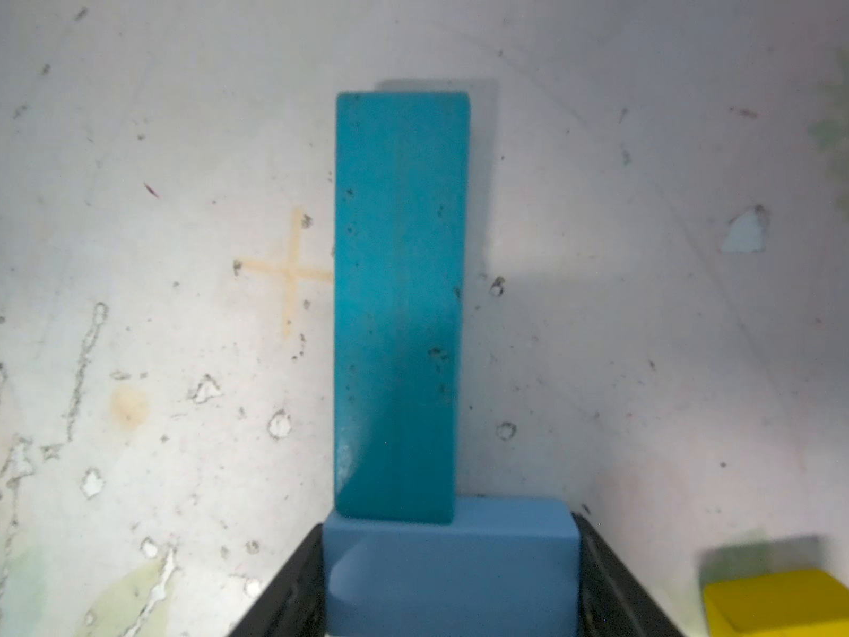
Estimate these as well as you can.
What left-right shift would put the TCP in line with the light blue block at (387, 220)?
Best guess: 1.5 centimeters left.
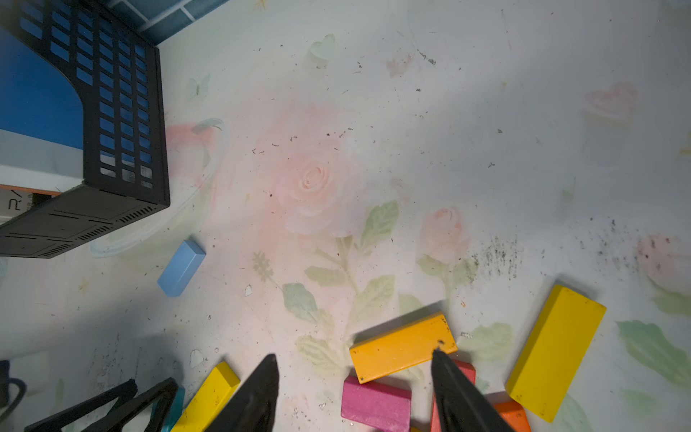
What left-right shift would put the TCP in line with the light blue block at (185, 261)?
Best guess: 20.1 centimeters left.
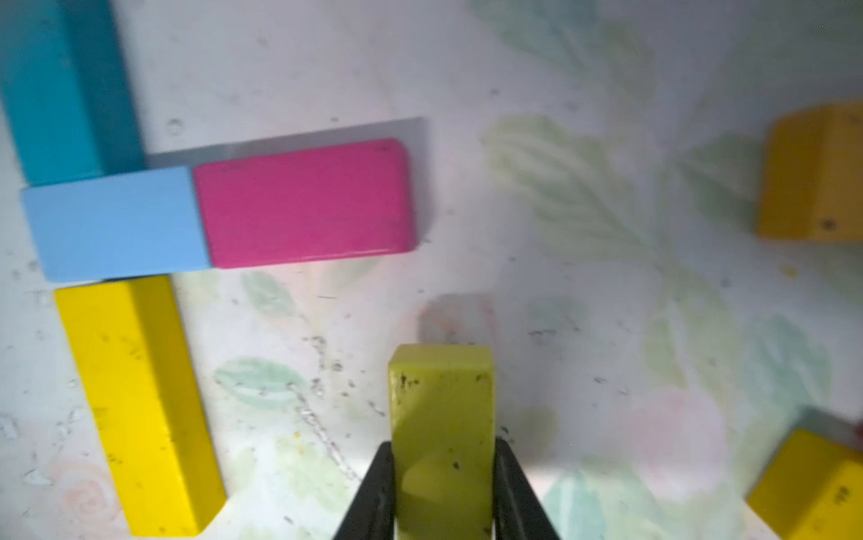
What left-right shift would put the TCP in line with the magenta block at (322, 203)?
Best guess: 3.5 centimeters left.
